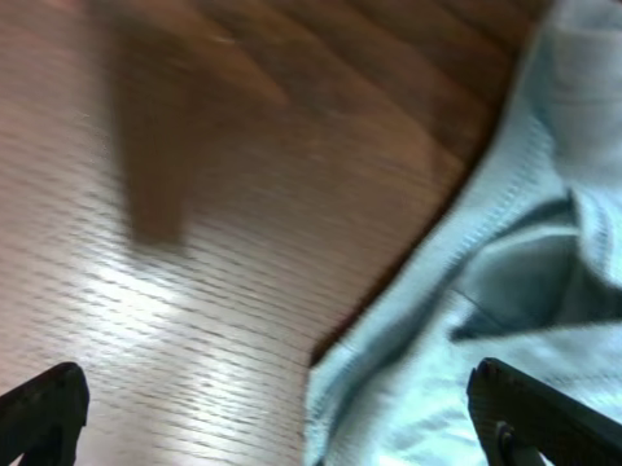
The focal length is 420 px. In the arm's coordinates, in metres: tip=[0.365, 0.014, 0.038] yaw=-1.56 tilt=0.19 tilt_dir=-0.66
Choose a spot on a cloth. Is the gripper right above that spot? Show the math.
Cloth: pixel (542, 285)
Where the gripper would land: (259, 290)
Gap right in the image ≈ 0.096 m
Gap up in the image ≈ 0.002 m
Image right, in the arm's axes = (cos(yaw), sin(yaw)) = (cos(-1.56), sin(-1.56)) = (0.011, -1.000)
Image up, in the arm's axes = (-sin(yaw), cos(yaw)) = (1.000, 0.011)
Move = gap right × image right + gap up × image up = 0.096 × (0.011, -1.000) + 0.002 × (1.000, 0.011) = (0.003, -0.096) m
New position = tip + move = (0.365, 0.014) + (0.003, -0.096) = (0.368, -0.082) m
Distance to move = √(0.003² + (-0.096)²) = 0.096 m
Lined up (within 0.02 m)? 0.096 ≥ 0.02, so no
